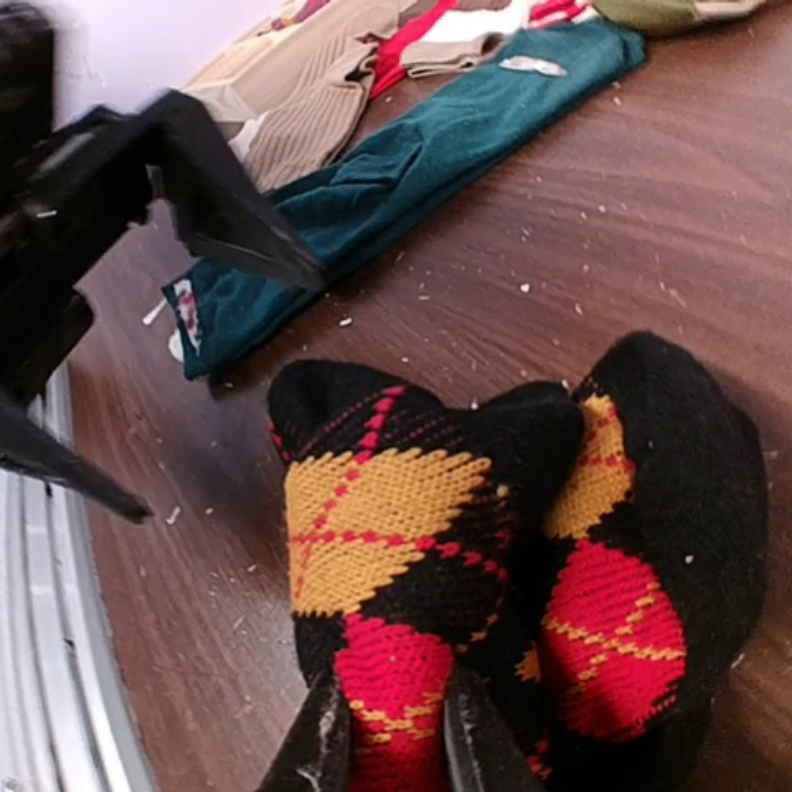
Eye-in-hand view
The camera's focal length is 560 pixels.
**Question:** If a crop mistakenly cut the argyle sock at (655,527) out of the photo, which half was kept, left or right?
**Answer:** left

**Question:** Suppose a haze effect is added that grows stronger toward the bottom of the picture; which of the dark teal sock at (352,210) or the argyle sock at (655,527) looks hazier?
**Answer:** the argyle sock

**Question:** For the longest reach from an image edge to the argyle sock at (655,527), should the arm enter from the right or left edge?
**Answer:** left

**Question:** To stretch a string straight from the camera to one object, which needs the longer string, the dark teal sock at (352,210) or the argyle sock at (655,527)?
**Answer:** the dark teal sock

